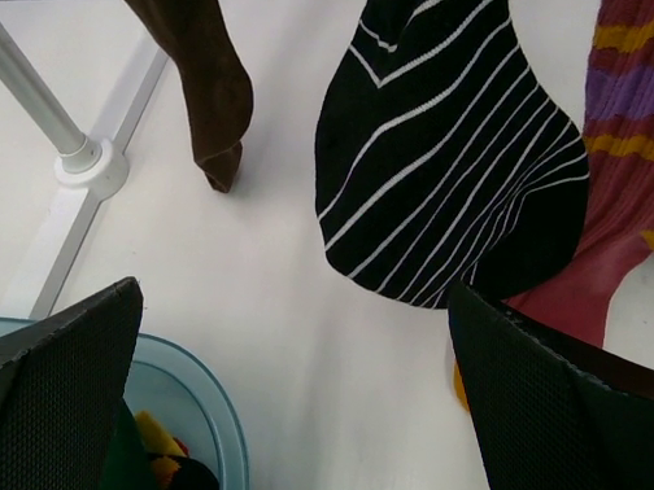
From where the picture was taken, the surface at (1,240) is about 42.6 centimetres away.
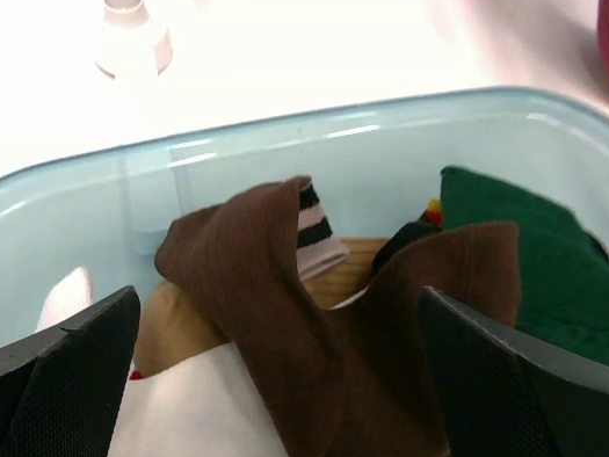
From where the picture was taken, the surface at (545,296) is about 19.6 centimetres away.
